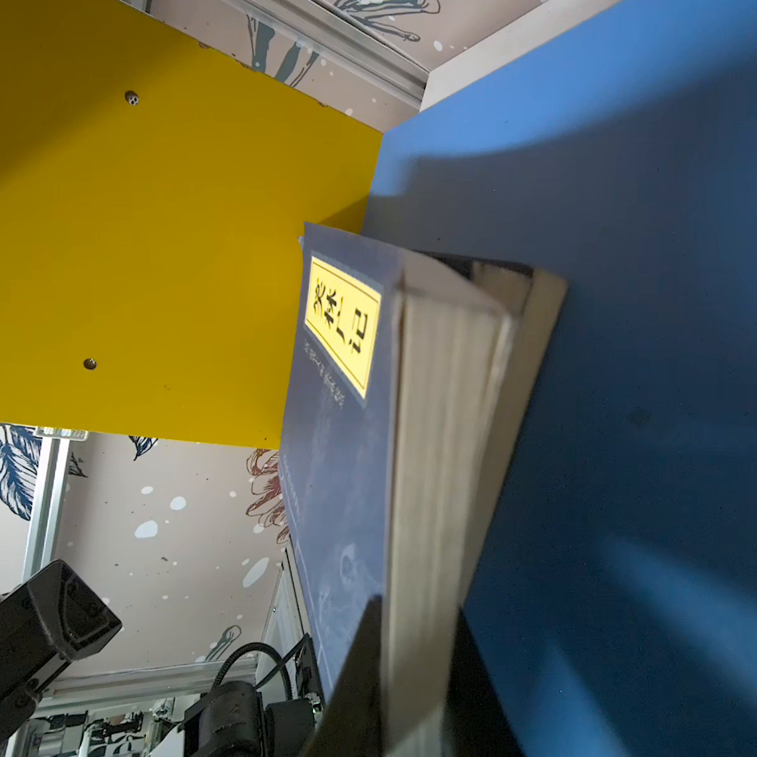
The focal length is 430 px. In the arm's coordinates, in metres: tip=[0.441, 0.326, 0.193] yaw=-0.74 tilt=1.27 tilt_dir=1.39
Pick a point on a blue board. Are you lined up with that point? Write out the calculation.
Blue board: pixel (749, 579)
Going straight down, the gripper lands at: (518, 612)
Offset right in the picture ≈ 0.055 m
Offset up in the picture ≈ 0.005 m
Picture right, in the arm's axes = (cos(yaw), sin(yaw)) = (cos(-0.74), sin(-0.74)) = (0.738, -0.674)
Picture up, in the arm's axes = (-sin(yaw), cos(yaw)) = (0.674, 0.738)
Move = offset right × picture right + offset up × picture up = 0.055 × (0.738, -0.674) + 0.005 × (0.674, 0.738) = (0.044, -0.033) m
Goal = tip + move = (0.441, 0.326) + (0.044, -0.033) = (0.485, 0.293) m
Distance to move = √(0.044² + (-0.033)²) = 0.055 m
Lined up (within 0.02 m)? 0.055 ≥ 0.02, so no
